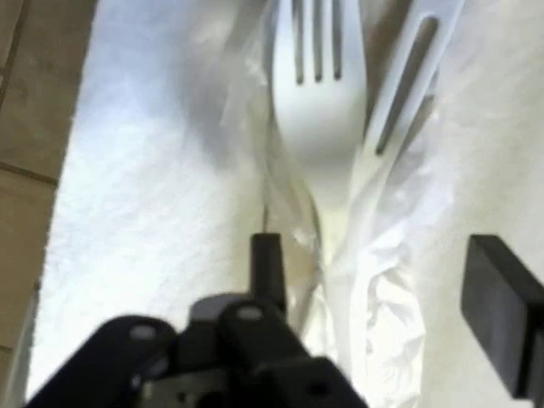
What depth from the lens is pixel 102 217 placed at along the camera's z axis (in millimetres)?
197

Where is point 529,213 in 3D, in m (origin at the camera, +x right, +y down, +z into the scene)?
(0.078, 0.003, 0.215)

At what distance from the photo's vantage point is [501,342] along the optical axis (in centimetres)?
14.7

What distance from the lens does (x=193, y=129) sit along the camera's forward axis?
194 millimetres

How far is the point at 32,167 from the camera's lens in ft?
3.60

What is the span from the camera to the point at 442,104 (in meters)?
0.20

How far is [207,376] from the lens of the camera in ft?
0.38

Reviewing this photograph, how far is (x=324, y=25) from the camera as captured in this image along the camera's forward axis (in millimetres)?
193

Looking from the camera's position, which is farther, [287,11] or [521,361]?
[287,11]

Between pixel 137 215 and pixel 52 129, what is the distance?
946 mm

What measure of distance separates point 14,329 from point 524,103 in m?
1.10

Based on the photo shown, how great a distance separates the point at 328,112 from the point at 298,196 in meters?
0.03

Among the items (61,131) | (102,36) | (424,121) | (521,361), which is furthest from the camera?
(61,131)

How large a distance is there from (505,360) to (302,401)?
0.222 ft

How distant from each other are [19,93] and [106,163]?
0.95 metres

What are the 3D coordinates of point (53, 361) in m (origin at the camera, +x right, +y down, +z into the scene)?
(-0.066, 0.048, 0.207)

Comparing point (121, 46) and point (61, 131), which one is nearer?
point (121, 46)

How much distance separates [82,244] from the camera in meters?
0.20

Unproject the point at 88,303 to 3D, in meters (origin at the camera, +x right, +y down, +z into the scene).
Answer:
(-0.054, 0.029, 0.204)

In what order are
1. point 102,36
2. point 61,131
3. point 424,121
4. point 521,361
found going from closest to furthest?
1. point 521,361
2. point 102,36
3. point 424,121
4. point 61,131

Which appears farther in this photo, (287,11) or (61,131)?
(61,131)

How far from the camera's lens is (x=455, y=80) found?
20.4 cm

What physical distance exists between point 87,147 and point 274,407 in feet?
0.38
